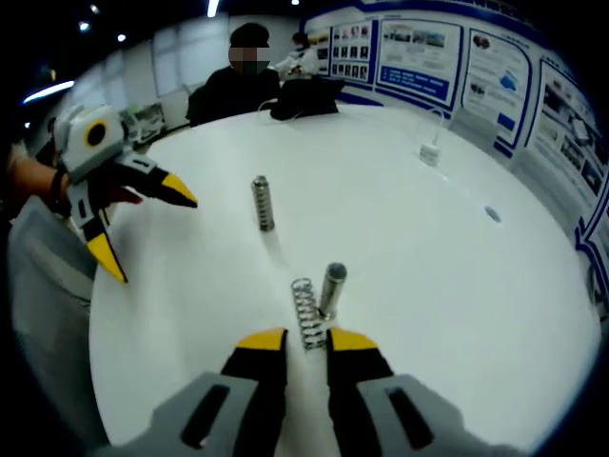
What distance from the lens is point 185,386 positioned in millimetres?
92

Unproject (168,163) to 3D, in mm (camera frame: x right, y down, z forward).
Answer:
(-288, -149, 323)

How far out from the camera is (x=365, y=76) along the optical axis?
2075 millimetres

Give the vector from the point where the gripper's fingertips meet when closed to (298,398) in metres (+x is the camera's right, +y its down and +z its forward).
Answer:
(-0.010, 0.043, -0.028)

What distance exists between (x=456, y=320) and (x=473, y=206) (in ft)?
0.74

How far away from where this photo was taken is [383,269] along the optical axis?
0.17m

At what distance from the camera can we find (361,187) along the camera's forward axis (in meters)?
0.26

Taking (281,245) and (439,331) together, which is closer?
(439,331)

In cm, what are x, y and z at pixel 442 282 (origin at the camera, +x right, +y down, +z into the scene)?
(12.8, 4.5, 15.7)

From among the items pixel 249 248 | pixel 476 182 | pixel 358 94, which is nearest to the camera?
pixel 249 248

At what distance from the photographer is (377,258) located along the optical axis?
176 mm

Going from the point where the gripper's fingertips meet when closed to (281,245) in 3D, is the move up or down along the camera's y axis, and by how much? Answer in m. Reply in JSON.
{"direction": "up", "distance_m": 0.053}

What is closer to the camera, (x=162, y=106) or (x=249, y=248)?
(x=249, y=248)

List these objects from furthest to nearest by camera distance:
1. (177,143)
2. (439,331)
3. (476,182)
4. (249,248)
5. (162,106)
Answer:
(162,106)
(177,143)
(476,182)
(249,248)
(439,331)

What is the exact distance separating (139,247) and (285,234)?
0.588ft

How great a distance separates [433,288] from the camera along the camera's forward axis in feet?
0.50

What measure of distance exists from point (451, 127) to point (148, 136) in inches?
128.06

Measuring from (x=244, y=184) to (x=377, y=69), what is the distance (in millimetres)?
2822

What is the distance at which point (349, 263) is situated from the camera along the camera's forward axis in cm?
17.2

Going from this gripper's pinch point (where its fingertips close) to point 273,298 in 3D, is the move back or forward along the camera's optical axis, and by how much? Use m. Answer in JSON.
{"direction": "forward", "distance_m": 0.022}

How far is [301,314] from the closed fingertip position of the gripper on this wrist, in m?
0.02

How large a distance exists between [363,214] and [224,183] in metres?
0.19

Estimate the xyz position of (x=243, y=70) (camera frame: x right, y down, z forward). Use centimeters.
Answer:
(-33.8, -85.9, 74.3)

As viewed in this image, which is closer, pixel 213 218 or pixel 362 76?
pixel 213 218

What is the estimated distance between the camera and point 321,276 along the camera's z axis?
162 mm

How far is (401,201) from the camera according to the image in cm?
23.8

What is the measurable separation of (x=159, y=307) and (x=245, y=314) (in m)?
0.08
